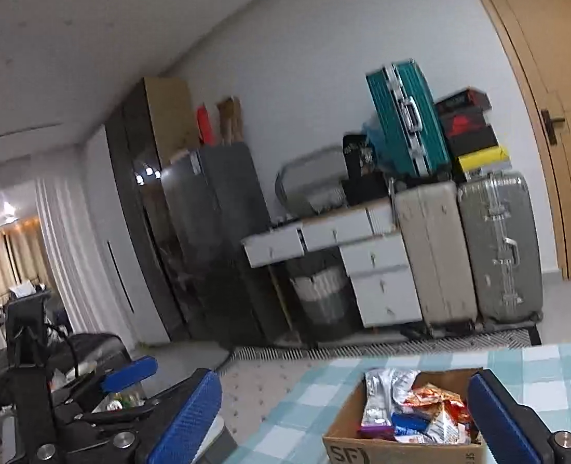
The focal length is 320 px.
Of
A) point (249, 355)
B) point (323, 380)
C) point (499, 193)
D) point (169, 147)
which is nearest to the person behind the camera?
point (323, 380)

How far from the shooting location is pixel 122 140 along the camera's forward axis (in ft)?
9.891

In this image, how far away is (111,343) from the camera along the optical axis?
1.869m

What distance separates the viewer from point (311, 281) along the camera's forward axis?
2.020 m

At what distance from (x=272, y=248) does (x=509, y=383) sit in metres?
1.762

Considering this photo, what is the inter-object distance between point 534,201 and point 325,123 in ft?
5.189

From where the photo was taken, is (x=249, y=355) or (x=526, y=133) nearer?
(x=526, y=133)

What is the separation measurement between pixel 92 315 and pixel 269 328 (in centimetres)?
242.6

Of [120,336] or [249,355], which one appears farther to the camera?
[120,336]

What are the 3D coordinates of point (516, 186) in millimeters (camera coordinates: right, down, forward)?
(1098, -271, 1256)

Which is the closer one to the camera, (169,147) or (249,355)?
(249,355)

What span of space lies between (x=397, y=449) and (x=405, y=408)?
72mm

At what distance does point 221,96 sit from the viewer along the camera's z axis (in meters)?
2.774

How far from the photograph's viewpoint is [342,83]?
2.163 m

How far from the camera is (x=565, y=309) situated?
125.3 centimetres

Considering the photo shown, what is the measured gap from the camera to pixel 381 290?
1.785 m

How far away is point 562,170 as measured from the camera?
147.1cm

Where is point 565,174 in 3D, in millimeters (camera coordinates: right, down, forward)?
(1759, -480, 1461)

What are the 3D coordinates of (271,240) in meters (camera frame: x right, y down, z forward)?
(-0.090, 0.057, 2.108)

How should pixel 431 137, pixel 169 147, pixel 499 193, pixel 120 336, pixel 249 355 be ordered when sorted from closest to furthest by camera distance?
pixel 499 193 < pixel 431 137 < pixel 249 355 < pixel 169 147 < pixel 120 336

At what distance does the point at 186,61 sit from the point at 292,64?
1.315m

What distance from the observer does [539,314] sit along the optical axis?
128.4 centimetres

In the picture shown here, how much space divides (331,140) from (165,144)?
1503 mm
